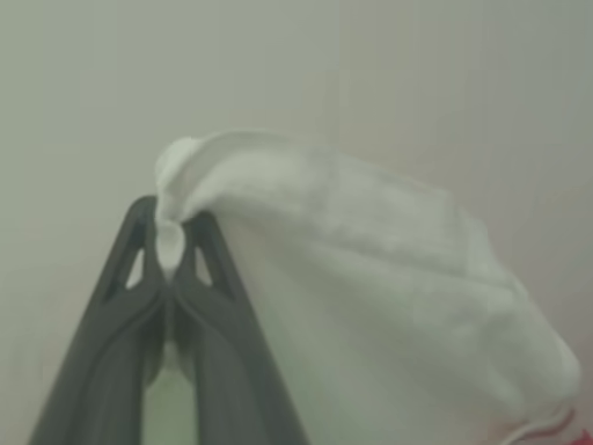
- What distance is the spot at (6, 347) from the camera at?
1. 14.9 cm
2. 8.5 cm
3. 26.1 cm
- 3.
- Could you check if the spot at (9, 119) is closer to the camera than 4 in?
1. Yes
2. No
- 2.
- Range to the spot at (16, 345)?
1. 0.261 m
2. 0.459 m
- 1.
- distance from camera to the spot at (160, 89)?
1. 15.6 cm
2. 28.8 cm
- 2.
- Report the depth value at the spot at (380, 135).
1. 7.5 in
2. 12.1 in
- 2.
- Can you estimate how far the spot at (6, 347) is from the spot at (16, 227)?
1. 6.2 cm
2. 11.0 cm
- 1.
